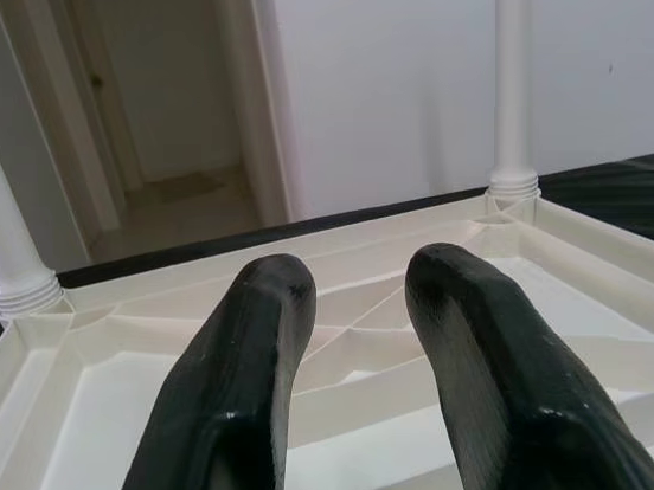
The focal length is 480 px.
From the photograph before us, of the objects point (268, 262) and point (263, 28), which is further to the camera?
point (263, 28)

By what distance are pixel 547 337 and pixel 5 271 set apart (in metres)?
0.416

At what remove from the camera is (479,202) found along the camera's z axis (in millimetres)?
496

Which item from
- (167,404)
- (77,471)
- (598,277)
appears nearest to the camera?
(167,404)

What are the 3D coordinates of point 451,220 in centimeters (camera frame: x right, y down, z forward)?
(12.3, -2.3, 47.7)

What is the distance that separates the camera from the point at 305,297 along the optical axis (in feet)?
0.287

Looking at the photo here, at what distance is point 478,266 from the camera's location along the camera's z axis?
3.30 inches

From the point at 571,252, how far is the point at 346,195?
0.417 meters

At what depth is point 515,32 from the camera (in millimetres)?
422

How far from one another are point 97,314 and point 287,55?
0.446 metres

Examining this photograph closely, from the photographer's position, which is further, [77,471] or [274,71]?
[274,71]

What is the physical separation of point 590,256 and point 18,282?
0.446m

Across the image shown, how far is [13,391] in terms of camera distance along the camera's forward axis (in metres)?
0.335

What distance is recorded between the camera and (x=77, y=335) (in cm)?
34.9

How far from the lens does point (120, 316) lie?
36.3cm

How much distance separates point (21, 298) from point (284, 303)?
385mm

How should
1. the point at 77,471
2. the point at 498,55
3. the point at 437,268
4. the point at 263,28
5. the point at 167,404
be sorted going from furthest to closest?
the point at 263,28
the point at 498,55
the point at 77,471
the point at 437,268
the point at 167,404

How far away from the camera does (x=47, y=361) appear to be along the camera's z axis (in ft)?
1.204

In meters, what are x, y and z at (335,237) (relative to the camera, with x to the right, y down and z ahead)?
(0.009, -0.007, 0.456)

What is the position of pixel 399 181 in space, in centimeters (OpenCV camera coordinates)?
(11.4, -9.8, 75.4)

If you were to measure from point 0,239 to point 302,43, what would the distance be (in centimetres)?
45.7

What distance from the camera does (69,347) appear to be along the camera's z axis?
1.115 feet

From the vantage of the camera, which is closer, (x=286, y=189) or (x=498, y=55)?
(x=498, y=55)
